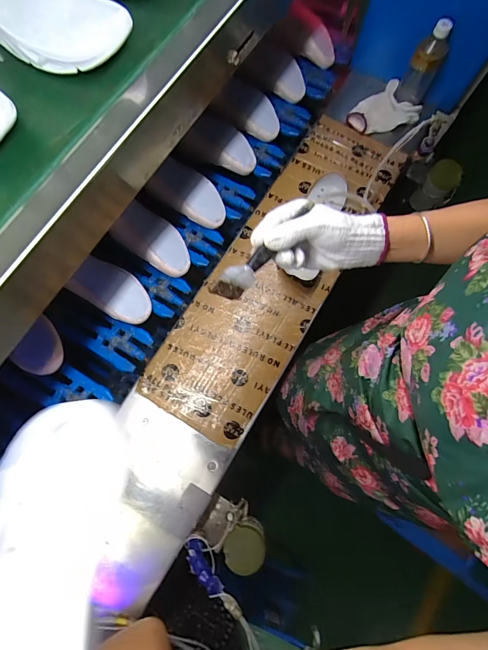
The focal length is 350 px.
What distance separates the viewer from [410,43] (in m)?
0.869

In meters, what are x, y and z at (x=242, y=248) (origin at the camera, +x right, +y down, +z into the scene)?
(-0.003, -0.166, 0.753)

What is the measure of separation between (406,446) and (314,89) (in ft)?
2.817

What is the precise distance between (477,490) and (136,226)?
0.721 m

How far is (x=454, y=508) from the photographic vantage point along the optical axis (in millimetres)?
247

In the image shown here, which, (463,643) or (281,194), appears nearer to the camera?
(463,643)

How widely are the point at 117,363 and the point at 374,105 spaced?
80.8 centimetres

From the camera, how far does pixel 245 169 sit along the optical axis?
80.8cm

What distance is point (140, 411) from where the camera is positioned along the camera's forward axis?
66.3cm

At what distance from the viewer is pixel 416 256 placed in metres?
0.427

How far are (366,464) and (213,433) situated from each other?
283 millimetres

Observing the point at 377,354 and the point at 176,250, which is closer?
the point at 377,354

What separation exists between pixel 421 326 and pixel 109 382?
2.540 ft

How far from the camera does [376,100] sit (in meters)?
0.792

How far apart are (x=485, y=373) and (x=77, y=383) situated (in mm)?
700

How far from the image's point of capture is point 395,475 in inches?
16.52

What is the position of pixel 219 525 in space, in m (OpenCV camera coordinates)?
(-0.046, 0.380, 0.659)

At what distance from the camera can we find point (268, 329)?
0.709 meters

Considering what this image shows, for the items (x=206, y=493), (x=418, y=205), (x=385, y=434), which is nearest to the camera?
(x=385, y=434)

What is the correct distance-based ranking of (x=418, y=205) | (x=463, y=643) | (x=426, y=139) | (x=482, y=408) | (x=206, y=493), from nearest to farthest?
(x=482, y=408), (x=463, y=643), (x=206, y=493), (x=426, y=139), (x=418, y=205)

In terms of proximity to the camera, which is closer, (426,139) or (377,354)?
(377,354)

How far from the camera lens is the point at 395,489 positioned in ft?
1.432

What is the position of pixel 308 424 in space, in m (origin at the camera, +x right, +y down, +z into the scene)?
(0.107, 0.167, 0.586)
